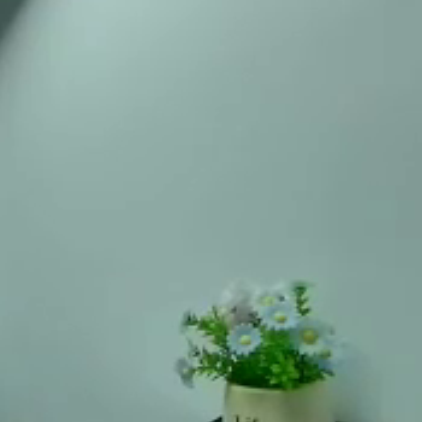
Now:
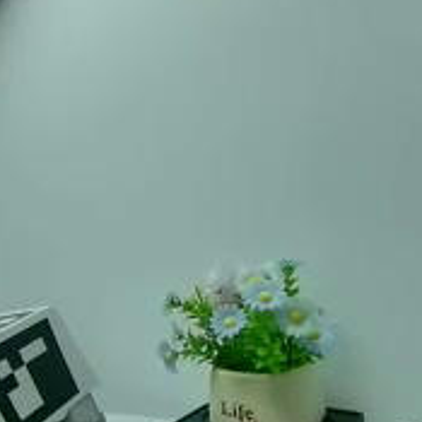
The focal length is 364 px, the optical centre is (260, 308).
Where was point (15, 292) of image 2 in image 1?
[23, 306]
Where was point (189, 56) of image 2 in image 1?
[203, 81]
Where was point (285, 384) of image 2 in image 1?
[297, 399]
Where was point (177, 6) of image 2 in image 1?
[191, 31]
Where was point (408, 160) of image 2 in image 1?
[414, 186]
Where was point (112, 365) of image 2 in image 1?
[122, 379]
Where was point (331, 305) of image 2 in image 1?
[341, 323]
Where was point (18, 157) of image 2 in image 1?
[31, 173]
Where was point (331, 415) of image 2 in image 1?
out of view
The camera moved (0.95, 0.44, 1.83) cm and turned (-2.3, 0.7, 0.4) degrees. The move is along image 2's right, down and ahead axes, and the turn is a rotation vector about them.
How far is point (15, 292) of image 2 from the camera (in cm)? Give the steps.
Match in image 1: (23, 306)
Lens distortion: too large to triangulate
Depth ≈ 107.4 cm
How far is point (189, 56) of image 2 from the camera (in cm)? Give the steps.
Match in image 1: (203, 81)
Lens distortion: too large to triangulate
Depth ≈ 48.3 cm
